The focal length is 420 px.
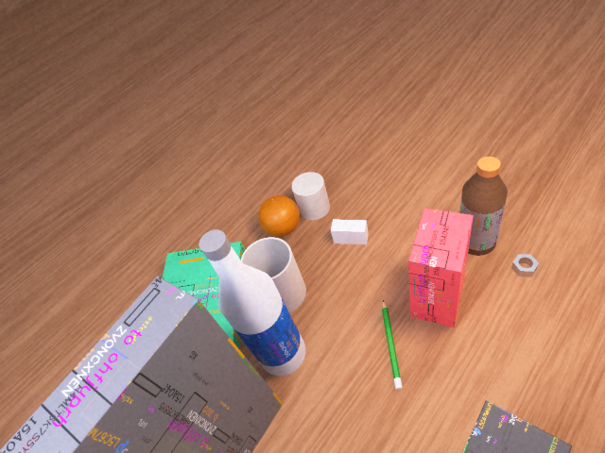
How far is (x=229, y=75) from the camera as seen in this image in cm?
128.1

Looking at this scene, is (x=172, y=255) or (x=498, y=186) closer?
(x=498, y=186)

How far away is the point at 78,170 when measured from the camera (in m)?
1.132

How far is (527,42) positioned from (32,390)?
4.320 ft

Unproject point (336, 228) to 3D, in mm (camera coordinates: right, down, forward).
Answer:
(61, 4, 763)

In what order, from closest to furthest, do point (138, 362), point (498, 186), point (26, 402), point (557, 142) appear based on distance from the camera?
point (138, 362) < point (498, 186) < point (26, 402) < point (557, 142)

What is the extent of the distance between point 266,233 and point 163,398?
47.9 centimetres

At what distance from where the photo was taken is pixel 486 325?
633 mm

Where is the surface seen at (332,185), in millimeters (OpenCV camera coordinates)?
(63, -87, 889)

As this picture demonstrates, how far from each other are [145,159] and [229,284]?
73.3 cm

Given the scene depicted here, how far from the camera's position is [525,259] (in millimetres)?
674

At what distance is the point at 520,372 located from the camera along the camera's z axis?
58.2cm

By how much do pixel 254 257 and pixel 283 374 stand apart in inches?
7.58

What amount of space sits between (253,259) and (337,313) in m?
0.167

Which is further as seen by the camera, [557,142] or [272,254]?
[557,142]

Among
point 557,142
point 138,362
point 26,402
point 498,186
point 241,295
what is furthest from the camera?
point 557,142

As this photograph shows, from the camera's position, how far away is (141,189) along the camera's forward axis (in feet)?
3.353

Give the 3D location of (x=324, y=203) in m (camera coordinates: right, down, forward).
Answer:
(0.043, -0.045, 0.819)

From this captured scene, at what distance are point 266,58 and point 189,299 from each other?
108.2 centimetres

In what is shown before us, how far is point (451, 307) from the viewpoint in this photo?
0.597m

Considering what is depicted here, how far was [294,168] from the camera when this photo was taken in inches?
37.37

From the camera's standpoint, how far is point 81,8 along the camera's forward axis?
1.989 m
